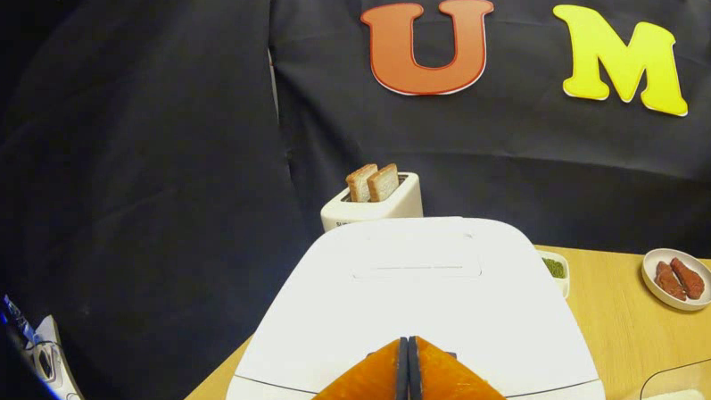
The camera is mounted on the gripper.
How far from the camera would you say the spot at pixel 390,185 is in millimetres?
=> 507
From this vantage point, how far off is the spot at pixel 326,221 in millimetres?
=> 478
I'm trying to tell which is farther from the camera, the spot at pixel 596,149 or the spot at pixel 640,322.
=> spot at pixel 596,149
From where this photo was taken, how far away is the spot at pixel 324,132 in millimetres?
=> 766
